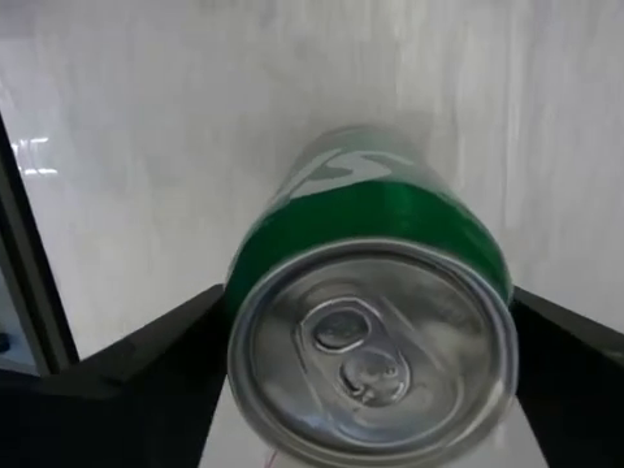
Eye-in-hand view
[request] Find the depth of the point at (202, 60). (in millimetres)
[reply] About 183 millimetres.
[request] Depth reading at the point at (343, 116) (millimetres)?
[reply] Estimated at 186 millimetres.
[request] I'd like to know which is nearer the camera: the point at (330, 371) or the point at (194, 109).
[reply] It's the point at (330, 371).
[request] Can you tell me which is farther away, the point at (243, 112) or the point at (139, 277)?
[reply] I think the point at (139, 277).
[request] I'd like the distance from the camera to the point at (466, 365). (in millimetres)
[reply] Roughly 79 millimetres from the viewpoint.
